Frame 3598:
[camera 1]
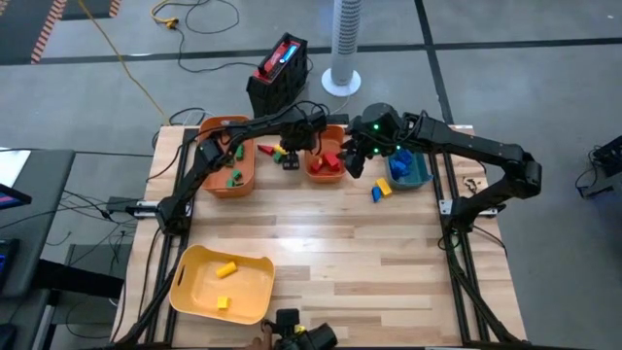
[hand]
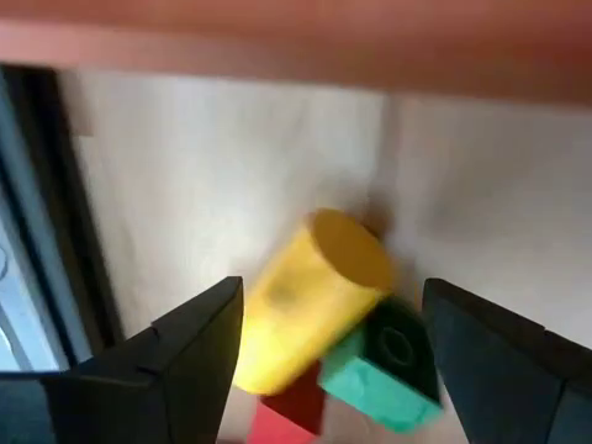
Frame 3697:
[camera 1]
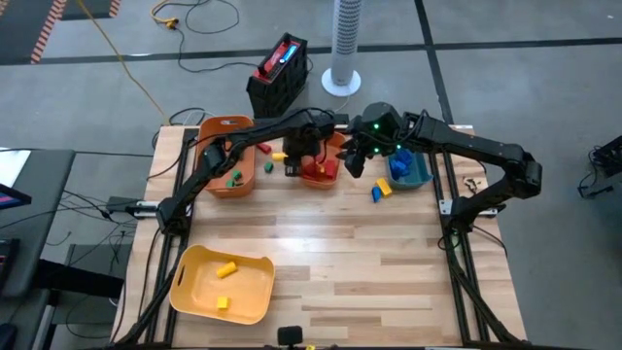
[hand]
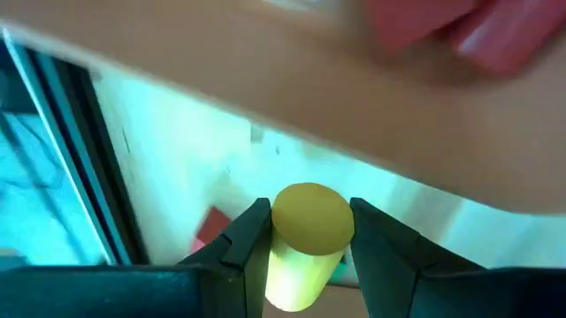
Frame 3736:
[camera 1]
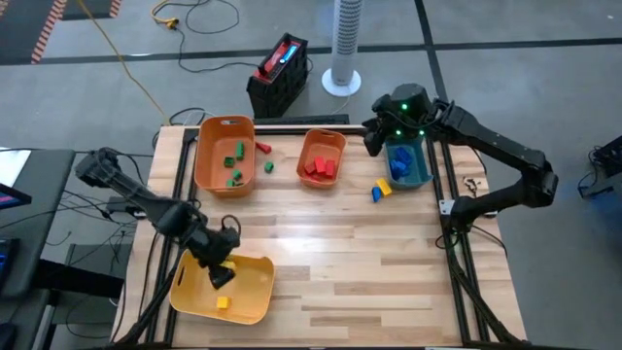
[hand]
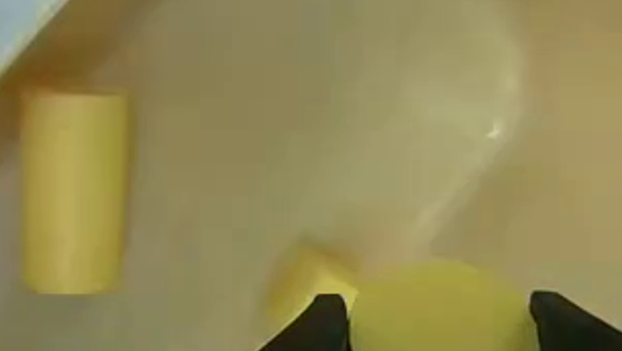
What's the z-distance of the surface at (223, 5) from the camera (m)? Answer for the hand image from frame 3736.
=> The surface at (223, 5) sits about 0.228 metres away.
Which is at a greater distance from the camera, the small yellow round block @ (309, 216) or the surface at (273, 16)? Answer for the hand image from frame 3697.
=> The surface at (273, 16) is the more distant one.
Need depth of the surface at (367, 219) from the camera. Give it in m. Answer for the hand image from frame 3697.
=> 0.085 metres.
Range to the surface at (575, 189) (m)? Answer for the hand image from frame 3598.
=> Its depth is about 0.104 metres.
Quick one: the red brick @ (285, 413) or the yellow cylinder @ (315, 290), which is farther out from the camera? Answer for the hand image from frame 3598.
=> I'd go with the red brick.
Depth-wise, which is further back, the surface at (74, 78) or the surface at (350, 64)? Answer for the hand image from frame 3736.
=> The surface at (350, 64) is more distant.
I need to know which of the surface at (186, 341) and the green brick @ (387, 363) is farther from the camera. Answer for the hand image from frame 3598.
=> The green brick @ (387, 363) is deeper.
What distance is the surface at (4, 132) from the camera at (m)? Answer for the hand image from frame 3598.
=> The camera is 0.112 metres from the surface at (4, 132).
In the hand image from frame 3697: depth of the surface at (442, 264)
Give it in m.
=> Maybe 0.059 metres.
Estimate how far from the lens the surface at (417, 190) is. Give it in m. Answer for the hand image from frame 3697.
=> The surface at (417, 190) sits about 0.171 metres away.
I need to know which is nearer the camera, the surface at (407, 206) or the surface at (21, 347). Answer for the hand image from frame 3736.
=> The surface at (21, 347), by the look of it.
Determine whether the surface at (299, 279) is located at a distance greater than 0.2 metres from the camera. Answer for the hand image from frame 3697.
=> Nope.
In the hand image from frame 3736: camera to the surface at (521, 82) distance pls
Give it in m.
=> It's about 0.271 metres away.
